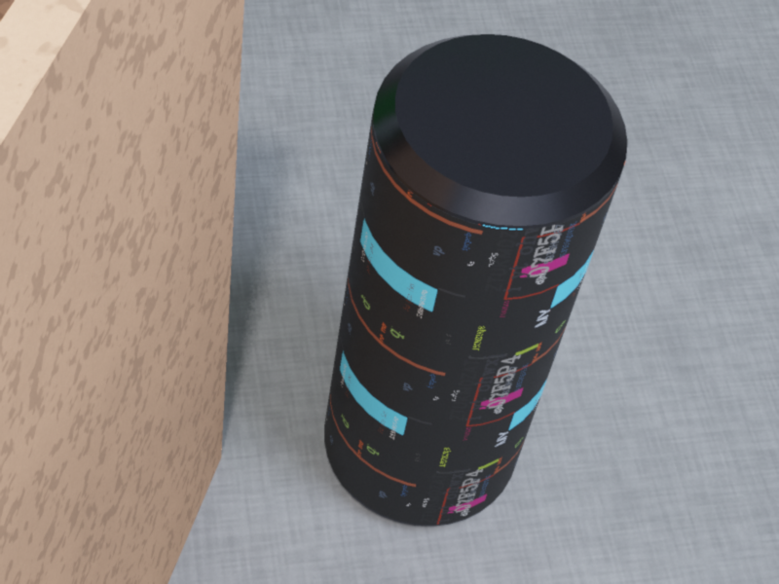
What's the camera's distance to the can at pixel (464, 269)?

30.8 centimetres

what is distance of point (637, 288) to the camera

45.7 centimetres

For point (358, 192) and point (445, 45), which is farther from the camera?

point (358, 192)

